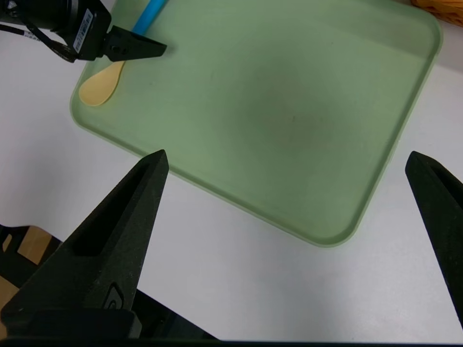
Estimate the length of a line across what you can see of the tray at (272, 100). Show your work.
Actual span ≈ 32.3 cm
Edges: (152, 26), (396, 140)
Span in the image = √((396 − 152)² + (140 − 26)²) = 269 px
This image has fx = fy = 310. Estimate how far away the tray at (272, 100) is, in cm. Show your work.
Depth = focal length × actual span ÷ span in the image = 310 × 32.3 ÷ 269 = 37.2 cm
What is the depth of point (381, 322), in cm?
31.0
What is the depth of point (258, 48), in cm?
36.2
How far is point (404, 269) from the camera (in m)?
0.31
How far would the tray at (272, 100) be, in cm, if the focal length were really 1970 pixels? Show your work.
Depth = focal length × actual span ÷ span in the image = 1970 × 32.3 ÷ 269 = 236.5 cm
